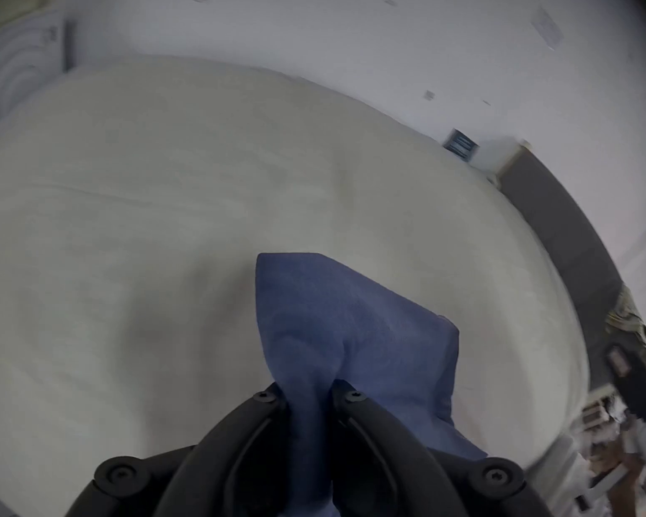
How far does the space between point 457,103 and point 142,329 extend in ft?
4.26

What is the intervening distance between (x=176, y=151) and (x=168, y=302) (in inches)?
8.56

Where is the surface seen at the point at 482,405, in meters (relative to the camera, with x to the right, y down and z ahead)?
(0.228, 0.197, 0.241)

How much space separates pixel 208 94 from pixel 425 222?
1.657 feet

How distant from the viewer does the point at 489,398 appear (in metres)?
0.25

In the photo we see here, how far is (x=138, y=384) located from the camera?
4.86 inches

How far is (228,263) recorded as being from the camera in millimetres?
210

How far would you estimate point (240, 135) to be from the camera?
33.1 centimetres

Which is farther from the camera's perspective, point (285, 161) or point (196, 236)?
point (285, 161)

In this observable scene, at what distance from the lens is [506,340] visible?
0.34 m

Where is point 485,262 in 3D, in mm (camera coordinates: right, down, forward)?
(357, 2, 449)

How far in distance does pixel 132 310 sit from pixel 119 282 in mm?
30

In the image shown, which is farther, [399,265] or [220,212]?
[399,265]

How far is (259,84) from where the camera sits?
528mm

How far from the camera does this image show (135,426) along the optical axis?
4.12 inches

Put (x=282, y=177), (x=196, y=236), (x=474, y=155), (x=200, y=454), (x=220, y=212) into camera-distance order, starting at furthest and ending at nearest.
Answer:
(x=474, y=155) > (x=282, y=177) > (x=220, y=212) > (x=196, y=236) > (x=200, y=454)

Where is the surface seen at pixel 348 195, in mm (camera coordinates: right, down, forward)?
(38, -94, 346)

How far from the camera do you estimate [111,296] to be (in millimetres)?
146

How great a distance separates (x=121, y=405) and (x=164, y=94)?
0.53 meters

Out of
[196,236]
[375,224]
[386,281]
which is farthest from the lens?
[375,224]

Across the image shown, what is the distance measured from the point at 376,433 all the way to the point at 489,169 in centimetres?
151.7

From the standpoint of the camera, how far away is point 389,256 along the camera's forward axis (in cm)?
31.0

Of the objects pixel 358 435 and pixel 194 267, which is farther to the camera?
pixel 194 267
